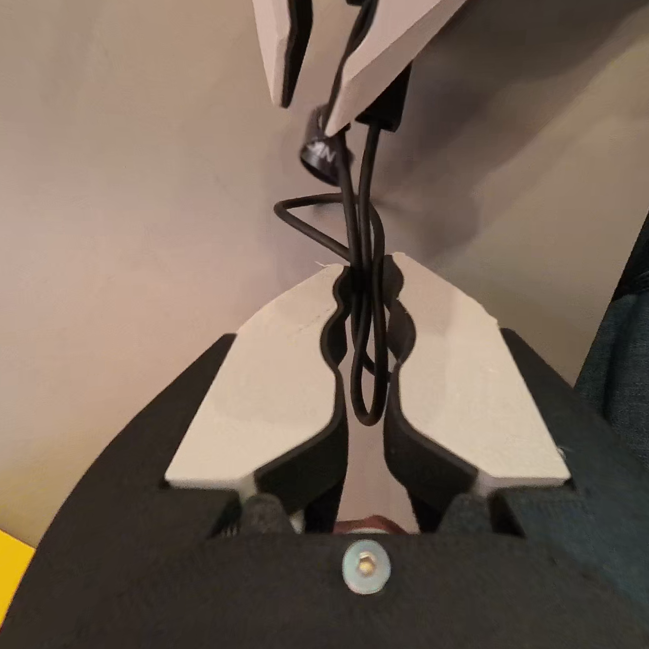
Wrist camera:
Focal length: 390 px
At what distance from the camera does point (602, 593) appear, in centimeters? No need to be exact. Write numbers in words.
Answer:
Five centimetres
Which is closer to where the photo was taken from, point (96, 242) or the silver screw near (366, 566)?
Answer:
The silver screw near (366, 566)
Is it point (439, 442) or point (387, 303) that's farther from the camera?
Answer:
Point (387, 303)
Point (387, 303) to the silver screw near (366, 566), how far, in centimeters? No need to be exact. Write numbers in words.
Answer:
Eight centimetres
